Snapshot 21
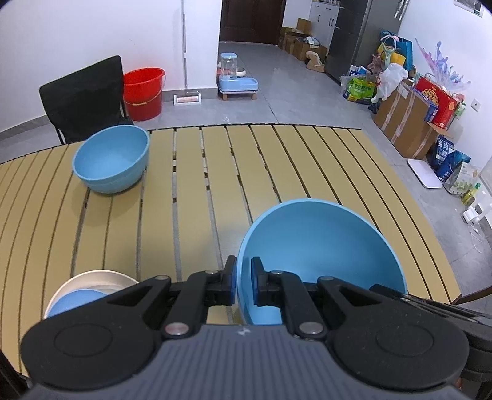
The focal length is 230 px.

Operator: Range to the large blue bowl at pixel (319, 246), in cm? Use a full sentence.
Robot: Relative to the camera, the large blue bowl at pixel (319, 246) sits at a depth of 20 cm.
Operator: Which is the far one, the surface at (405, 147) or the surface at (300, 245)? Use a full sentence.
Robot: Of the surface at (405, 147) and the surface at (300, 245), the one sitting further away is the surface at (405, 147).
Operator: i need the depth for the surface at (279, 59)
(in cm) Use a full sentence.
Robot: The surface at (279, 59) has a depth from the camera of 257 cm.
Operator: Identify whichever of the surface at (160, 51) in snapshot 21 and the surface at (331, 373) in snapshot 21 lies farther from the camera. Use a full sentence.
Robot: Measured from the camera, the farther of the surface at (160, 51) in snapshot 21 and the surface at (331, 373) in snapshot 21 is the surface at (160, 51) in snapshot 21.
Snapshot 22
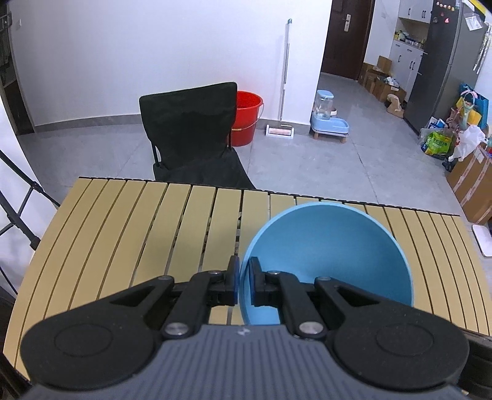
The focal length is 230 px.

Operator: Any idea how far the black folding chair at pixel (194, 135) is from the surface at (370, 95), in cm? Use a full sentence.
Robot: The vector from the black folding chair at pixel (194, 135) to the surface at (370, 95) has a length of 302 cm.
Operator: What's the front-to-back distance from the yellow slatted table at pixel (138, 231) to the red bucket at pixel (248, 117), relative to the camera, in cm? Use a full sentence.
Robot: In this image, the red bucket at pixel (248, 117) is behind the yellow slatted table at pixel (138, 231) by roughly 89 cm.
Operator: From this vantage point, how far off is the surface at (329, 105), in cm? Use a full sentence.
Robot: The surface at (329, 105) lies at roughly 147 cm from the camera.
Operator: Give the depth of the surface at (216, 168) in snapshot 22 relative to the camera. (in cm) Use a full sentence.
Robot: The z-distance from the camera to the surface at (216, 168) in snapshot 22 is 91 cm.
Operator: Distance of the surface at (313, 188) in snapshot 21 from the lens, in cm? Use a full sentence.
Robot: The camera sees the surface at (313, 188) in snapshot 21 at a depth of 43 cm.
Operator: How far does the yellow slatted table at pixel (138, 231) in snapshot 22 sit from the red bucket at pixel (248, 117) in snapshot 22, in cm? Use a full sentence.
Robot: The red bucket at pixel (248, 117) in snapshot 22 and the yellow slatted table at pixel (138, 231) in snapshot 22 are 109 cm apart.
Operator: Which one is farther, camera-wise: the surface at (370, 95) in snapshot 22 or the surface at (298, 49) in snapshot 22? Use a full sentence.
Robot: Of the surface at (370, 95) in snapshot 22 and the surface at (298, 49) in snapshot 22, the one farther from the camera is the surface at (370, 95) in snapshot 22.
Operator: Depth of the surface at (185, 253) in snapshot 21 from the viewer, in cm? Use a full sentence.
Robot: The range from the camera to the surface at (185, 253) in snapshot 21 is 32 cm.
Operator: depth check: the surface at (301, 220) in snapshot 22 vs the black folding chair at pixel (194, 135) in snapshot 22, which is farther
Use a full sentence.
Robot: Out of the surface at (301, 220) in snapshot 22 and the black folding chair at pixel (194, 135) in snapshot 22, the one further from the camera is the black folding chair at pixel (194, 135) in snapshot 22.
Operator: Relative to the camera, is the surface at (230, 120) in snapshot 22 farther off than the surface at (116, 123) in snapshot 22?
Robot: No
